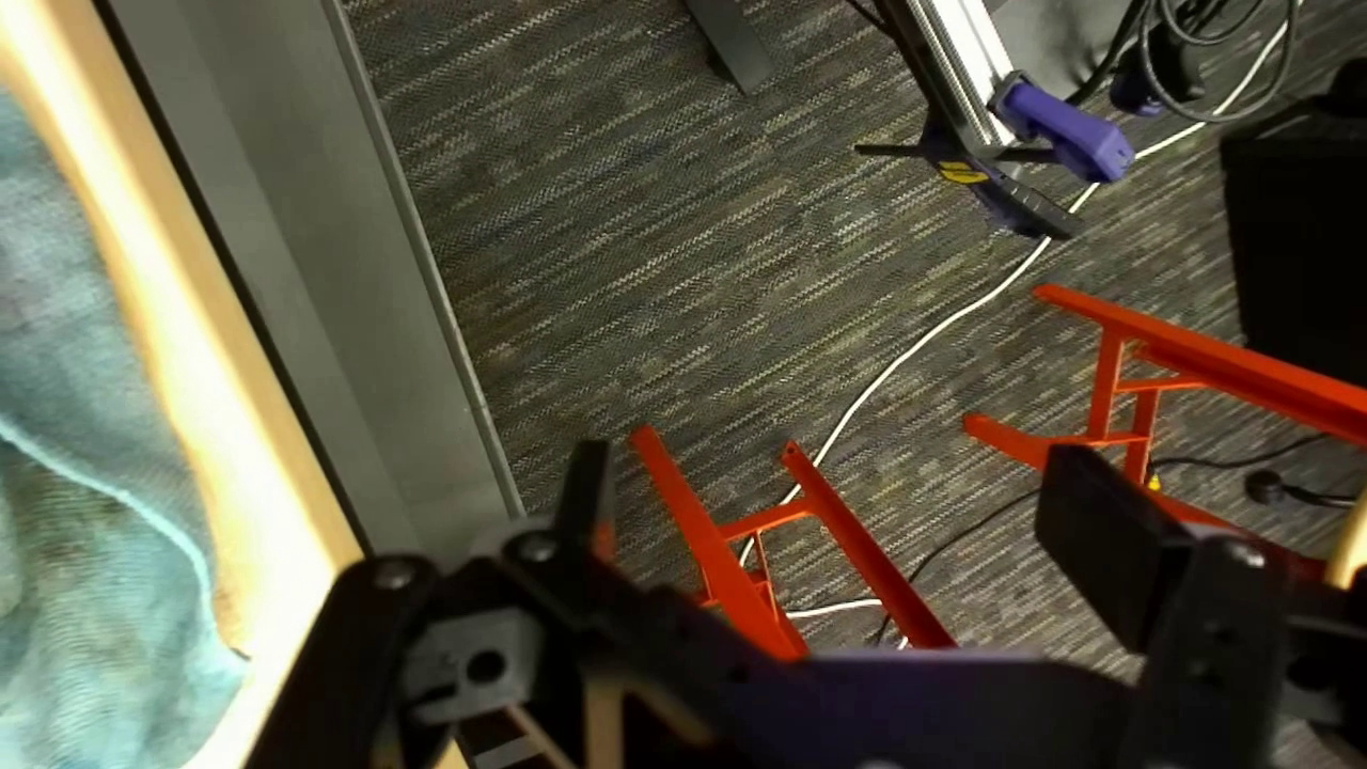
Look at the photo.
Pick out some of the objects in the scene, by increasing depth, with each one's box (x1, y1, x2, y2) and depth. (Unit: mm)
blue towel: [0, 90, 245, 769]; 236 mm
purple clamp: [989, 72, 1134, 183]; 438 mm
orange metal stand: [631, 425, 955, 659]; 904 mm
orange metal stand: [963, 285, 1367, 575]; 1256 mm

